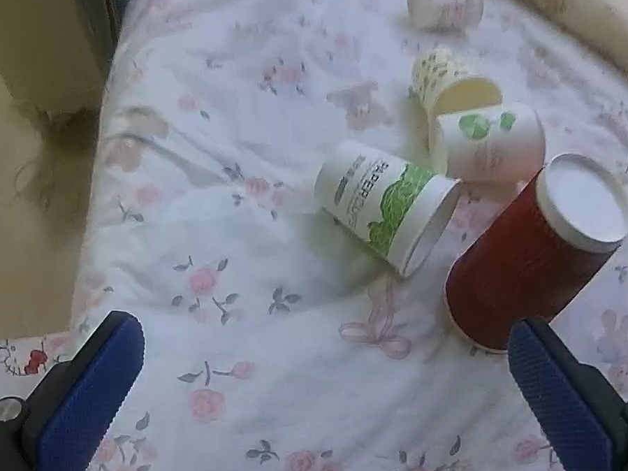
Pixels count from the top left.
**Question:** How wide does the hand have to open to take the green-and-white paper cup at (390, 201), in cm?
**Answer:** 5.7 cm

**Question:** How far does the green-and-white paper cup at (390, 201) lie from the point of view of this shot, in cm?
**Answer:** 25.4 cm

